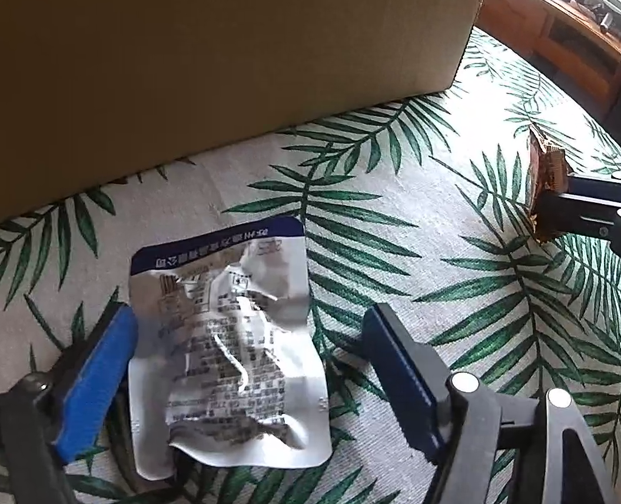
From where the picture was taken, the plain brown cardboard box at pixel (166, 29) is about 97 millimeters away.
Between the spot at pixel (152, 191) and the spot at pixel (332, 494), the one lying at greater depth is the spot at pixel (152, 191).
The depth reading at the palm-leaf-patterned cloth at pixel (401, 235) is 149 millimeters.
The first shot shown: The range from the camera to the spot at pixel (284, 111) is 163 millimeters.
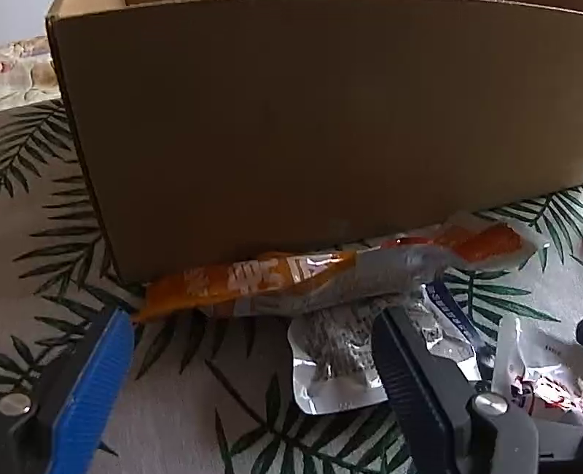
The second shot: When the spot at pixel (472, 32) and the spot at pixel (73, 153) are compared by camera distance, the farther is the spot at pixel (73, 153).
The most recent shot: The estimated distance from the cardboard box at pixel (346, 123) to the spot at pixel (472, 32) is 58 millimeters.
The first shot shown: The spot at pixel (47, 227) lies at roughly 125 millimeters from the camera.
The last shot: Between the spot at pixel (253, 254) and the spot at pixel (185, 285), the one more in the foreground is the spot at pixel (185, 285).
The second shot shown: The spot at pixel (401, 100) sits 154 millimeters from the camera.
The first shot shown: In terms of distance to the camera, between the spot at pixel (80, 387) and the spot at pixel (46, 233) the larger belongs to the spot at pixel (46, 233).
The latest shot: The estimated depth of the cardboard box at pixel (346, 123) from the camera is 154 millimeters.
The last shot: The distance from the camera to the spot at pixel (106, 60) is 110 millimeters.
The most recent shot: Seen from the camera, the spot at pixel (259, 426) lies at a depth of 151 millimeters.
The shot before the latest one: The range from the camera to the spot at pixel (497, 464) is 102 millimeters.
